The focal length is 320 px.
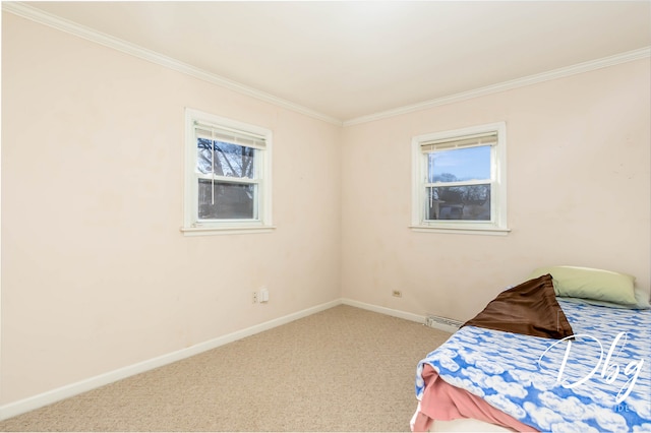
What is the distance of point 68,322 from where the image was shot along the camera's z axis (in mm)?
2131

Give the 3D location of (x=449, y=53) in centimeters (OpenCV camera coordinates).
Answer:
(97, -128, 249)

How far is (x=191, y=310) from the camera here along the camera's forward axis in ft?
9.11

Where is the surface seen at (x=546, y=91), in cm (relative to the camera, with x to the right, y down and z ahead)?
(198, -112, 285)

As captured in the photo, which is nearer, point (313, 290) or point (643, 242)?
point (643, 242)

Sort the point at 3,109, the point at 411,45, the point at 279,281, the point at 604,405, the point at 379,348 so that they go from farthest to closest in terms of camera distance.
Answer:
the point at 279,281 > the point at 379,348 > the point at 411,45 > the point at 3,109 > the point at 604,405

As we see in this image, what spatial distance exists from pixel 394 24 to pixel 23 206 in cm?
263

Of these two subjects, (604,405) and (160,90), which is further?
(160,90)

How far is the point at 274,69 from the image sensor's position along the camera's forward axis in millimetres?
2773

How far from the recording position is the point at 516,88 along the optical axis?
3.00m

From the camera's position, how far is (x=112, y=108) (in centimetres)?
231

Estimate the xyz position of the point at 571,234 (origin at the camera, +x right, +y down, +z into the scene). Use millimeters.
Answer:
(2126, 154, 2746)

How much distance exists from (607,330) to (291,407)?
1.91 meters

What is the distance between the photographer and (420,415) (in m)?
1.44

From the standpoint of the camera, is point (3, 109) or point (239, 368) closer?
point (3, 109)

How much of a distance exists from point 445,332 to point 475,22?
273cm

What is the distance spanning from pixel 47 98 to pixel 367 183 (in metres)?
3.12

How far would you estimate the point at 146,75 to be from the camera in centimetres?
249

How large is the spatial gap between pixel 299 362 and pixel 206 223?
4.86 ft

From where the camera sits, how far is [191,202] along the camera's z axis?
2807mm

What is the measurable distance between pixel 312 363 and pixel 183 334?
3.72 ft

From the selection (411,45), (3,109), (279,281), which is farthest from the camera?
(279,281)

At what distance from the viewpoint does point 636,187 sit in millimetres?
2482
